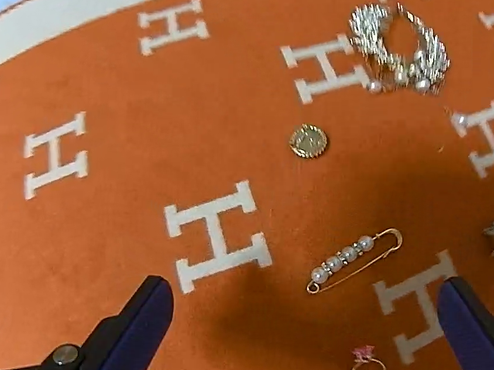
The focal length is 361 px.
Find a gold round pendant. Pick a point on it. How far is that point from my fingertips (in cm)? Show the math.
Where the fingertips would meet: pixel (300, 278), depth ≈ 13.1 cm
Gold round pendant: pixel (308, 141), depth ≈ 19.0 cm
Ahead = object depth - fingertip depth = 19.0 - 13.1 = 5.9 cm
Right of the fingertips ≈ 0.4 cm
Down from the fingertips ≈ -5.8 cm
Total distance = √(ahead² + right² + down²) = √(5.9² + 0.4² + (-5.8)²) = 8.3 cm
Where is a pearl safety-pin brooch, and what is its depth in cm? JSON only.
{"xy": [353, 259], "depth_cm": 17.0}
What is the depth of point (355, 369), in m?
0.152
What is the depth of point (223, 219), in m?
0.174
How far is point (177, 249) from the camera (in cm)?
16.7
